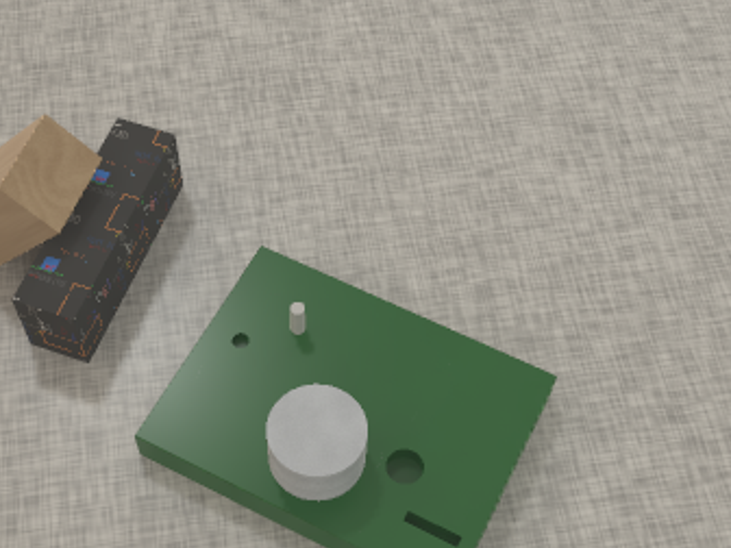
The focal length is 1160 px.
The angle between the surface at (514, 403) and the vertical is 90°.
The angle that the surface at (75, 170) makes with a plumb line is 49°.
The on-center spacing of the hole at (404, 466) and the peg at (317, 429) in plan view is 40 millimeters.
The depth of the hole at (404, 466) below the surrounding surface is 9 millimeters.
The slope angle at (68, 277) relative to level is 0°.
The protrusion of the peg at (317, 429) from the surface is 27 millimeters.
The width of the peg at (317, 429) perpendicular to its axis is 44 millimeters.
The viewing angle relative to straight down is 33°.
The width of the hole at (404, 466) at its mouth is 17 millimeters.
